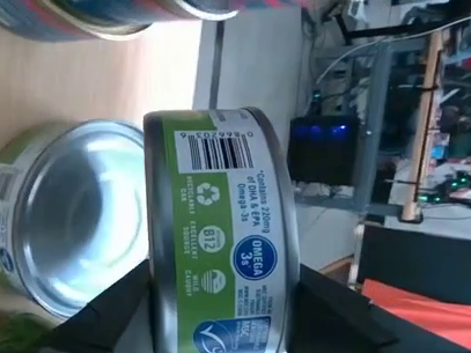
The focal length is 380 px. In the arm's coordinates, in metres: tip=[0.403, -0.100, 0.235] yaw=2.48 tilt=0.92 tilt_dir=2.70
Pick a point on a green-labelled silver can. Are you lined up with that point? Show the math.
Green-labelled silver can: at (214, 232)
Spot straight below the gripper: (86, 237)
Error right in the image: about -0.019 m, after correcting for the viewing angle (in raw pixels, the point is right of the landing spot)
Error up in the image: about 0.017 m
Image right, in the arm's axes = (cos(yaw), sin(yaw)) = (cos(2.48), sin(2.48)) = (-0.789, 0.614)
Image up, in the arm's axes = (-sin(yaw), cos(yaw)) = (-0.614, -0.789)
Move = error right * image right + error up * image up = -0.019 * (-0.789, 0.614) + 0.017 * (-0.614, -0.789) = (0.005, -0.025) m
New position = tip + move = (0.403, -0.100) + (0.005, -0.025) = (0.408, -0.125) m
Distance to move = sqrt(0.005^2 + (-0.025)^2) = 0.025 m
Lined up (within 0.02 m)? 0.025 >= 0.02, so no
